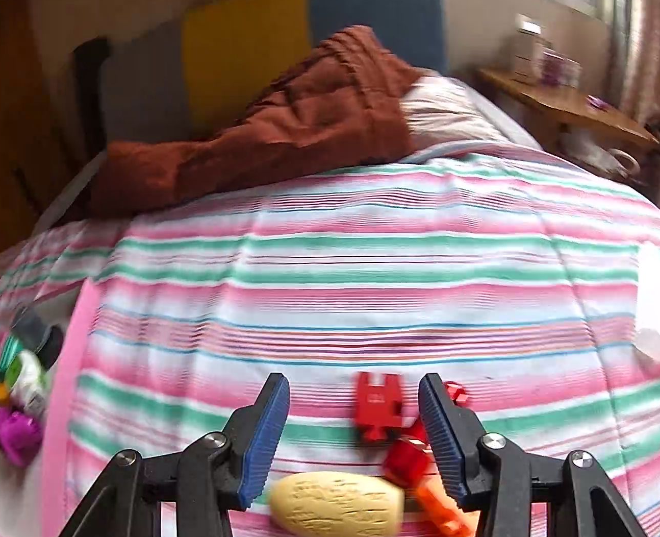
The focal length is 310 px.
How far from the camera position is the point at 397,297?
0.25m

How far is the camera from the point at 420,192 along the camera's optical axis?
0.34 metres

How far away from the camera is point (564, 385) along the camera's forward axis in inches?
6.76

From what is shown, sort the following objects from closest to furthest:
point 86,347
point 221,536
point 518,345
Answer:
point 221,536, point 518,345, point 86,347

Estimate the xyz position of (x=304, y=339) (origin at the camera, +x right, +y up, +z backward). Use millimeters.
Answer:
(-20, -53, -234)

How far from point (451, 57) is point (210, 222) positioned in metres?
1.08

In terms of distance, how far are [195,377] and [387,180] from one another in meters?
0.30

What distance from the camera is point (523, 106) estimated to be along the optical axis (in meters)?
0.66

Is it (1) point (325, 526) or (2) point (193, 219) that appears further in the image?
(2) point (193, 219)

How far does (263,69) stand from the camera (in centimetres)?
73.5

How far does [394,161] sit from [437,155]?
0.213ft

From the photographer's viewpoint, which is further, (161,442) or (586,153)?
(586,153)

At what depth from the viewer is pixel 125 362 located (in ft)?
0.75

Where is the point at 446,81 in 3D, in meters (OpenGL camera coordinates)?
(0.264, 0.451, -0.610)

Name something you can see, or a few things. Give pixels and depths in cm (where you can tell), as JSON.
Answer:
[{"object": "wooden shelf", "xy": [564, 103], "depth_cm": 59.3}, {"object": "white cylinder", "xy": [656, 297]}, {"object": "red block", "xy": [378, 405], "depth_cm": 17.6}]

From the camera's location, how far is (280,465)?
0.17m

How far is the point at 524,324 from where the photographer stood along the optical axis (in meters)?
0.21

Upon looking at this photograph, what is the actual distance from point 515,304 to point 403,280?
0.328 ft
